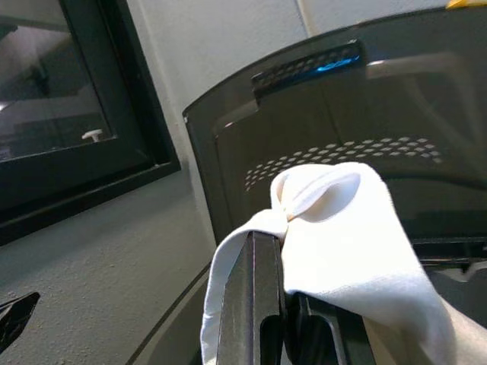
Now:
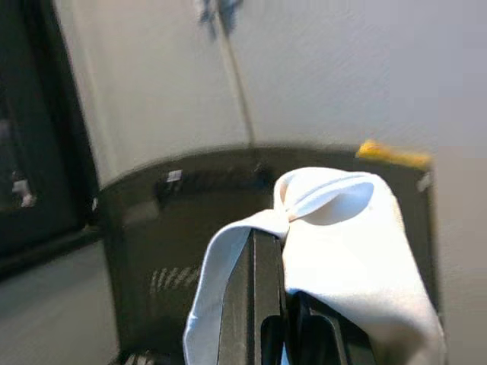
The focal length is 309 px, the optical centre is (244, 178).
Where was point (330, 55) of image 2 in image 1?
out of view
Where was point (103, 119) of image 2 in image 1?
[159, 58]
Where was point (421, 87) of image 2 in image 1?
out of view
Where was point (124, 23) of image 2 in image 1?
out of view
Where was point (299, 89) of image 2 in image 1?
out of view
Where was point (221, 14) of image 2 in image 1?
out of view
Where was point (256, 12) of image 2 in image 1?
out of view
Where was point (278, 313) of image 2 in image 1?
on the gripper
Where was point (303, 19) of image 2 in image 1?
out of view
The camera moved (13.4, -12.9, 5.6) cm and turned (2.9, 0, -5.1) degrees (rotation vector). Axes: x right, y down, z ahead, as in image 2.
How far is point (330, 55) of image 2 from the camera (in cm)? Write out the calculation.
Same point in image 1: out of view, so can't triangulate
Estimated depth: about 44.3 cm
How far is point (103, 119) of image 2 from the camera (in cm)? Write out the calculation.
Same point in image 1: (159, 58)
Lens distortion: small
With the camera's turn undone = (159, 58) rotated by (-2.9, 0, 5.1) degrees = (171, 69)
Shift in x = 171 - 103 = 68 px
Pixels from centre = 171 - 244 = -73 px
Depth = (focal length * move right - pixels from centre * move ahead) / shift = (309 * 13.4 - (-73) * 5.6) / 68 = (4140.6 - (-408.8)) / 68 = 4549.4 / 68 = 66.9 cm
